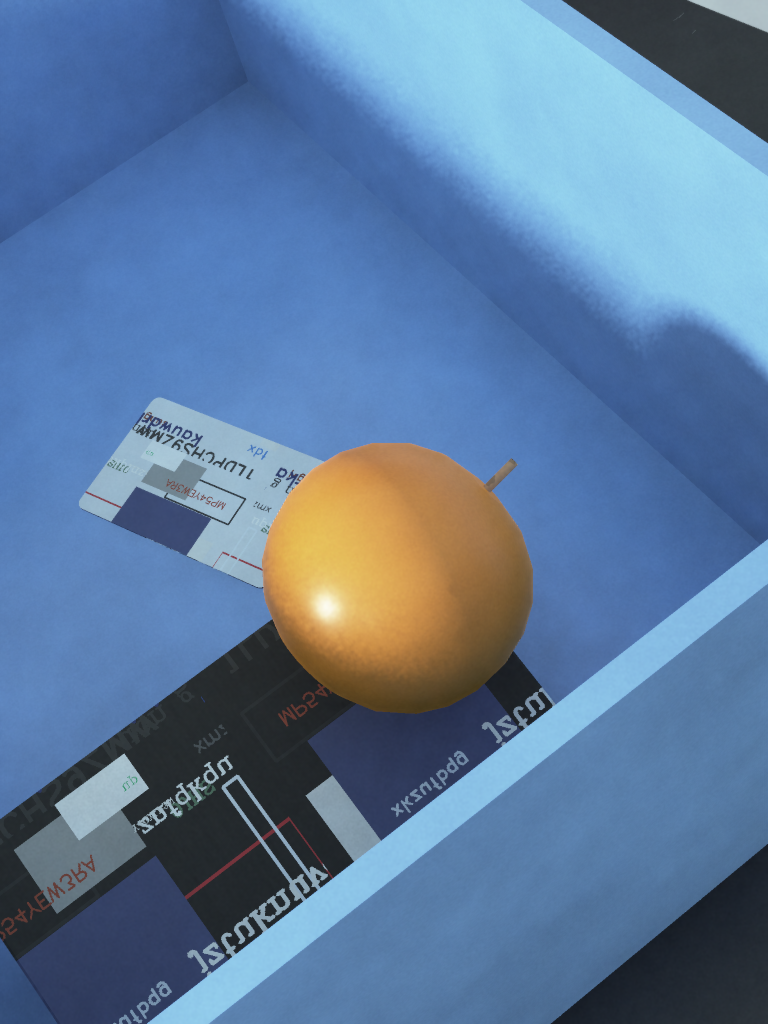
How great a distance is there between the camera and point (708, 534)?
0.471 meters

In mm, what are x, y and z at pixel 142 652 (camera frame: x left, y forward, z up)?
(83, 491, -48)

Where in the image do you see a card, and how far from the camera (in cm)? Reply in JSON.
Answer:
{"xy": [198, 487], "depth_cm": 52.1}

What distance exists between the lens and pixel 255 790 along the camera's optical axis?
39.7 cm

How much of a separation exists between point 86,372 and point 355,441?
11.9cm

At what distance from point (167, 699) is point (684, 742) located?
0.158 meters

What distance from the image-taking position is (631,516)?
480 millimetres

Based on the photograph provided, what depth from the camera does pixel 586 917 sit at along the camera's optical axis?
354 millimetres

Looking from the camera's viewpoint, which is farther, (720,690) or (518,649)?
(518,649)

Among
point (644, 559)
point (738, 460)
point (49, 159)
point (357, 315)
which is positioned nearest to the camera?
point (738, 460)

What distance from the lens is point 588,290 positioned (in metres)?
0.456

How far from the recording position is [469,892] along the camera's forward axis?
28.9 cm

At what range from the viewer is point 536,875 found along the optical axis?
1.011 ft

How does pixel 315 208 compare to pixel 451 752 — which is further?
pixel 315 208

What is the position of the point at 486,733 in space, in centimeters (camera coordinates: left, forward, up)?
(-2.9, 40.2, -6.2)

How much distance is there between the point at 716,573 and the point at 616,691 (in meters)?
0.204

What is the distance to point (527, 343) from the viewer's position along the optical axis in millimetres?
526

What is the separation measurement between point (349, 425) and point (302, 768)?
162mm
